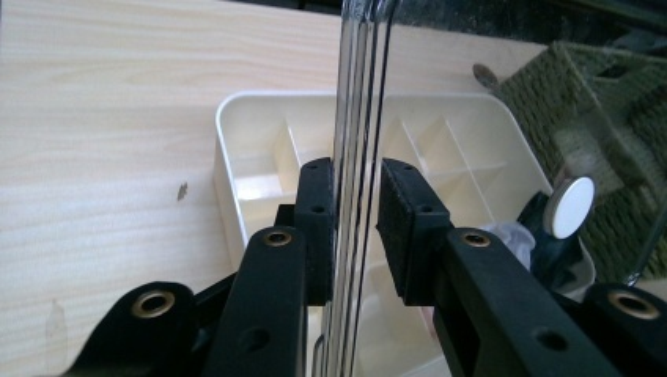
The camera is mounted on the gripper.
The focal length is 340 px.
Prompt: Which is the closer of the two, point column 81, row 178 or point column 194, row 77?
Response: point column 81, row 178

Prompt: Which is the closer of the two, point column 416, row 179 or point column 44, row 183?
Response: point column 416, row 179

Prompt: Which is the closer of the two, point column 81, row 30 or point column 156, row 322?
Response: point column 156, row 322

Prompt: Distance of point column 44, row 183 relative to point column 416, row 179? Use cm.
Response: roughly 25.6 cm

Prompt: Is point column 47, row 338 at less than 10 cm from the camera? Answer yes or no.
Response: no

